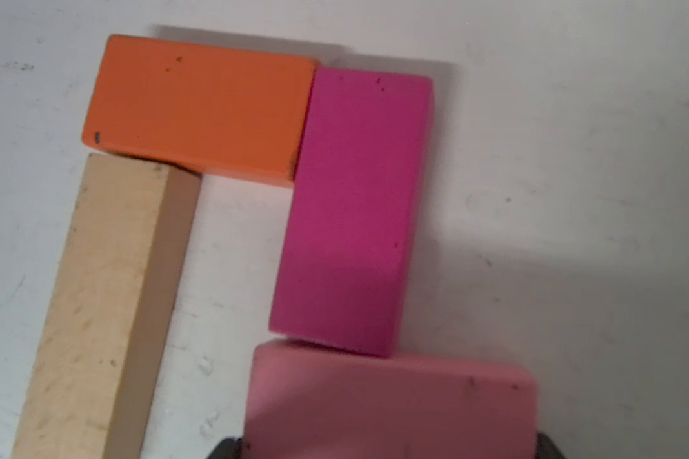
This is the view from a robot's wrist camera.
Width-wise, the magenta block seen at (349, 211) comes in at 29 mm.
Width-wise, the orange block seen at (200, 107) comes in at 30 mm.
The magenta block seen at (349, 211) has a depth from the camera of 98 mm.
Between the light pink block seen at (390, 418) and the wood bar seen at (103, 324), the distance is 72 mm.
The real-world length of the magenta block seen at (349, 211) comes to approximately 59 mm.
